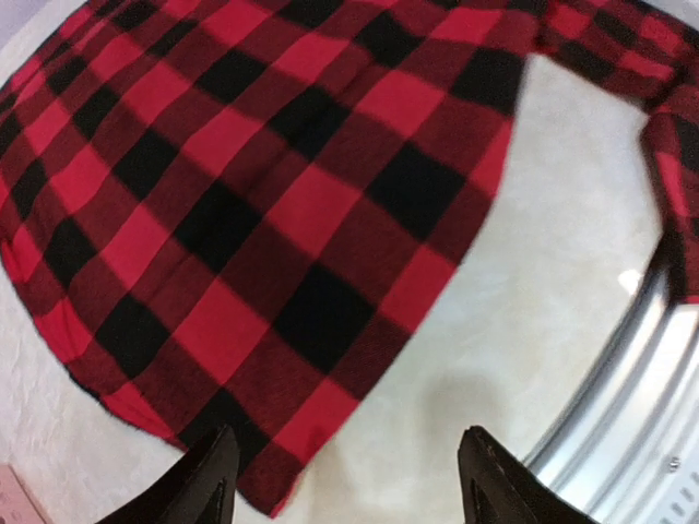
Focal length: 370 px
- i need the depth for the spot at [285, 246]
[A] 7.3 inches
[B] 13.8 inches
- A
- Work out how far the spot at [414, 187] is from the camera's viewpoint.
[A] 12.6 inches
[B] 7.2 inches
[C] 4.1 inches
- B
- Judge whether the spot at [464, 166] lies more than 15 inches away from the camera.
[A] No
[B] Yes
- A
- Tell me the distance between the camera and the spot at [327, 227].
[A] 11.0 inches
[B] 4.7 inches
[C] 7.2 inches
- C
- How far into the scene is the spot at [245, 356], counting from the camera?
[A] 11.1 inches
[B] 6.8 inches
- B
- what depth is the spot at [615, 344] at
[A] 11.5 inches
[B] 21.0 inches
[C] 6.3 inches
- C
